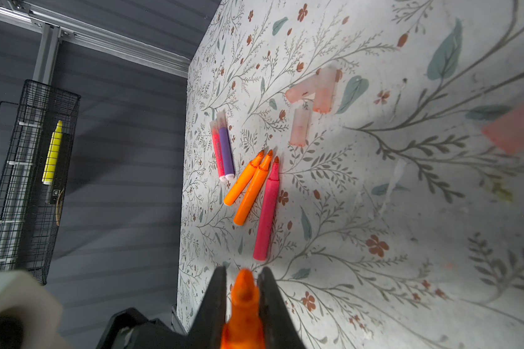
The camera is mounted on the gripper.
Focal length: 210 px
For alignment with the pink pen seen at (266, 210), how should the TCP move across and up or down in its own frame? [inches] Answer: You'd move 1.1 inches right and 2.9 inches down.
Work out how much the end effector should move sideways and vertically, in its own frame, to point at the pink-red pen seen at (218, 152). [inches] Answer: Shift 1.8 inches left and 3.0 inches down.
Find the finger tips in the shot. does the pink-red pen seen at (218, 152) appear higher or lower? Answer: In the shot, the pink-red pen seen at (218, 152) appears higher than the finger tips.
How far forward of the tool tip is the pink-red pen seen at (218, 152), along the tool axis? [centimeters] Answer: It's 29.4 centimeters.
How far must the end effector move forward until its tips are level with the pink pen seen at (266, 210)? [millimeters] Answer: 133 millimeters more.
